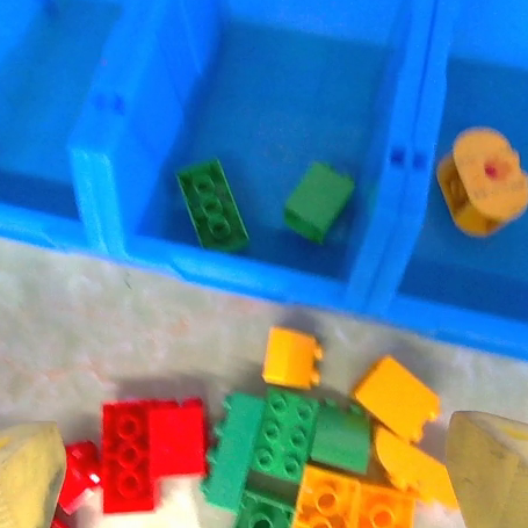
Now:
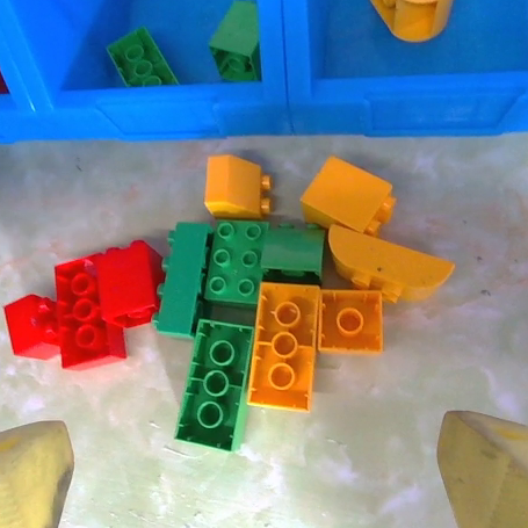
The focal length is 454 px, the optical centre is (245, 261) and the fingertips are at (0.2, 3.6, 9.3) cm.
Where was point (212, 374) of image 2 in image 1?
out of view
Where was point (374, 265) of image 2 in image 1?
[413, 476]
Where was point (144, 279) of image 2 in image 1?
[197, 443]
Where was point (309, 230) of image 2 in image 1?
[354, 418]
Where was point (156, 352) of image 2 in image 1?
[189, 498]
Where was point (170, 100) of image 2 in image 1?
[244, 271]
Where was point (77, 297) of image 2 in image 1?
[122, 440]
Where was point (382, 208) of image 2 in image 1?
[427, 419]
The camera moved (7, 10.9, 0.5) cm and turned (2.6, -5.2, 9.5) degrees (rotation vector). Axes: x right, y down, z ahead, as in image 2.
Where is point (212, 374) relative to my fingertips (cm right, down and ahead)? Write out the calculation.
In image 1: out of view, so can't triangulate
Depth ≈ 23.8 cm
Right of the camera = (x − centre x) × depth ÷ focal length = (212 − 245) × 23.8 ÷ 454 = -1.7 cm
Down from the camera = (y − centre y) × depth ÷ focal length = (374 − 261) × 23.8 ÷ 454 = 5.9 cm
Offset = (right, down, depth) − fingertips = (-1.7, 5.9, 23.8) − (0.2, 3.6, 9.3) = (-1.9, 2.3, 14.5) cm
Is that point where the fingertips would close? no
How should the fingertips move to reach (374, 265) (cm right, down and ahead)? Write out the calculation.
In image 1: (413, 476)
Lens distortion: small
With the camera's turn undone = (413, 476) rotated by (-2.6, 5.2, -9.5) degrees = (504, 475)
Disparity in y = 475 − 265 = 210 px
Pixels from centre = 475 − 261 = 214 px
Depth = (focal length × move down − pixels from centre × move ahead) ÷ disparity = (454 × 10.9 − 214 × 0.5) ÷ 210 = (4948.6 − 107) ÷ 210 = 4841.6 ÷ 210 = 23.1 cm
Right of the camera = (x − centre x) × depth ÷ focal length = (374 − 245) × 23.1 ÷ 454 = 6.6 cm
Down from the camera = (y − centre y) × depth ÷ focal length = (265 − 261) × 23.1 ÷ 454 = 0.2 cm
Offset = (right, down, depth) − fingertips = (6.6, 0.2, 23.1) − (0.2, 3.6, 9.3) = (6.4, -3.4, 13.8) cm
Is that point where the fingertips would close? no
